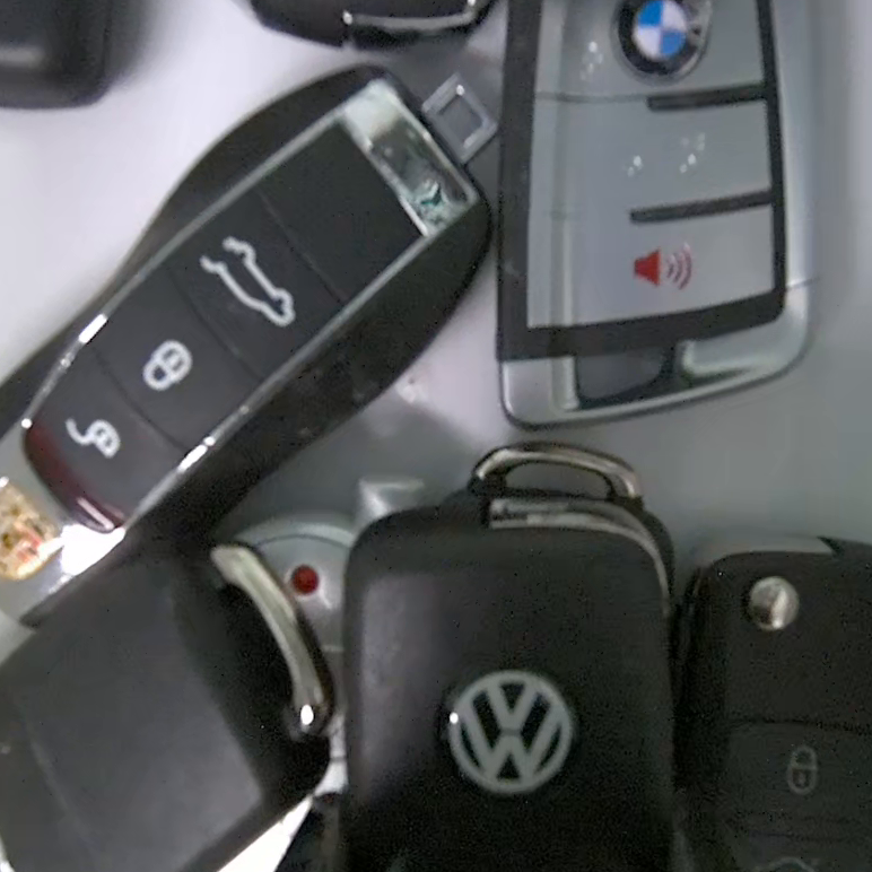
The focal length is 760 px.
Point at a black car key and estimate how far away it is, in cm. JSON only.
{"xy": [506, 761], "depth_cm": 8.3}
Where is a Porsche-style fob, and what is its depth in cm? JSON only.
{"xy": [214, 342], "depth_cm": 9.2}
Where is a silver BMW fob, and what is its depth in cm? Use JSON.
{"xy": [655, 176], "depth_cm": 9.8}
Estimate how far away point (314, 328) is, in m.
0.093
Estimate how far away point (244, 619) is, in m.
0.097
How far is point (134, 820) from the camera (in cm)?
9.3
